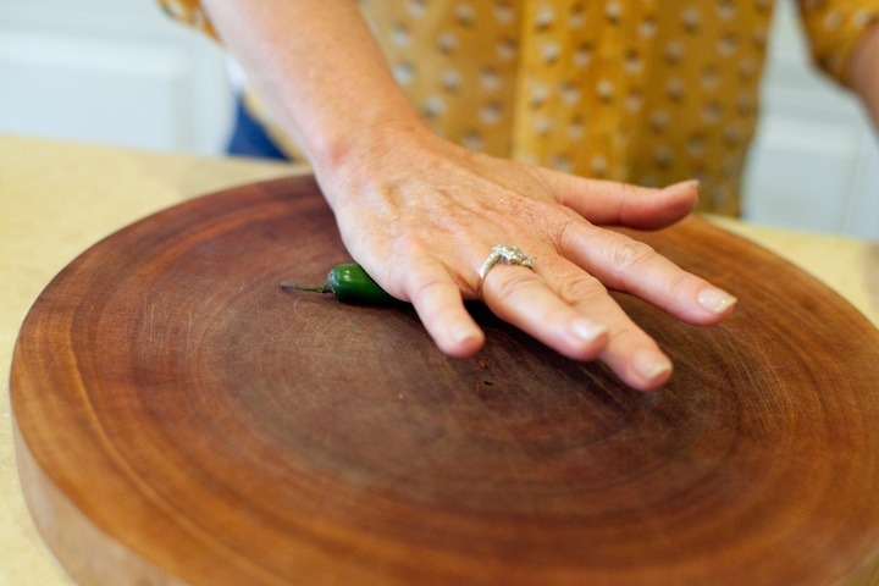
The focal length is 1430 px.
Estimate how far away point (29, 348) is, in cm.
58.1
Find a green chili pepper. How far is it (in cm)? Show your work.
Pixel: (348, 286)
Opposite edges: (283, 281), (398, 302)
Span in the image = sqrt((398 - 283)**2 + (302 - 281)**2) = 117 px
Physical span ~ 5.2 cm
Depth = focal length * physical span / span in the image = 1430 * 5.2 / 117 = 63.6 cm
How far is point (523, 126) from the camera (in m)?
0.88
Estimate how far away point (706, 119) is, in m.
0.94
